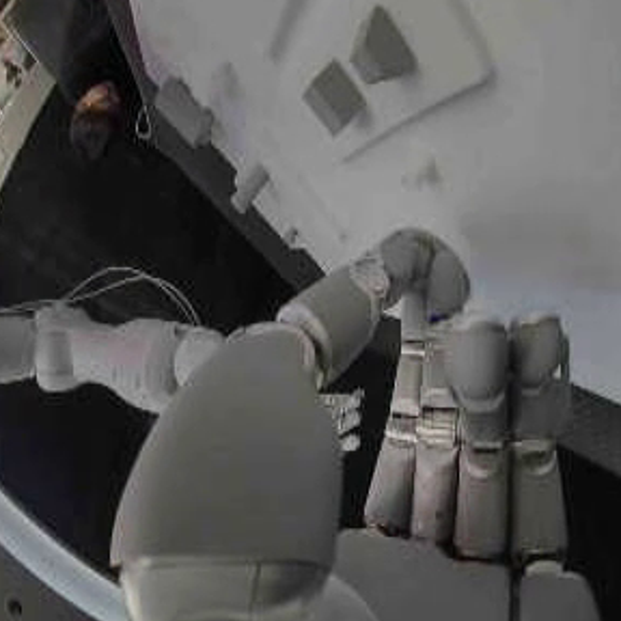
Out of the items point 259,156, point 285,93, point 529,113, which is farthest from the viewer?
point 259,156

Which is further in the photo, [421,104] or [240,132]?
[240,132]

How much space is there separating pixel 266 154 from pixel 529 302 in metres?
0.210

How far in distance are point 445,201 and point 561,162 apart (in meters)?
0.067

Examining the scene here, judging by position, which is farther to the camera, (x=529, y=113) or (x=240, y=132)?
(x=240, y=132)

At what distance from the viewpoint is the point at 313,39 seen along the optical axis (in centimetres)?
11.8

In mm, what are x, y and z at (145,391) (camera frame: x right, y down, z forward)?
(-236, 83, 379)

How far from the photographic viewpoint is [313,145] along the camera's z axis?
192mm

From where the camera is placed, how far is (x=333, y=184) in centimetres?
21.3

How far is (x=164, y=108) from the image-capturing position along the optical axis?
0.262 meters

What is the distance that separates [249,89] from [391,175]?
12.0 cm

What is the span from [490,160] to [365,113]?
0.192 ft

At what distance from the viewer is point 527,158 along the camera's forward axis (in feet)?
0.286

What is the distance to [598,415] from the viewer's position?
140 mm

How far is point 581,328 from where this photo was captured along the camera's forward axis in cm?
11.0

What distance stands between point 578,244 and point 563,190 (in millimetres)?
22

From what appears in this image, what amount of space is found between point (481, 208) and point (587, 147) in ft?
0.195

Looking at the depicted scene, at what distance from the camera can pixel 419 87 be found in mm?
96

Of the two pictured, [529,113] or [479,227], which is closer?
[529,113]

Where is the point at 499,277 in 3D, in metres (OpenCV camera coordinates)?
(0.106, -0.018, 0.145)

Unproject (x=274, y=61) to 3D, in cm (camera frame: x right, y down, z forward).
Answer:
(-2.4, -11.7, 15.4)

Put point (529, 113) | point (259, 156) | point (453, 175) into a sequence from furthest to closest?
point (259, 156) → point (453, 175) → point (529, 113)

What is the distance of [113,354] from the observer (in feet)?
1.314
